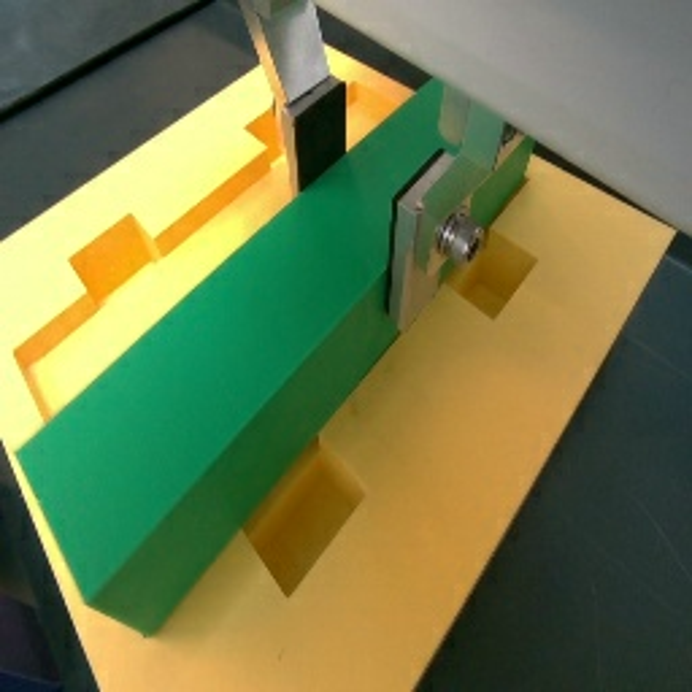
In terms of distance to the camera, which is greater: the board at (514, 352) or the green bar at (233, 393)?
the board
How far apart, point to point, are the green bar at (233, 393) and the board at (514, 352), in cm?
10.0 centimeters
Need depth of pixel (147, 217) from the camera. Answer in cm.
20.3 centimeters
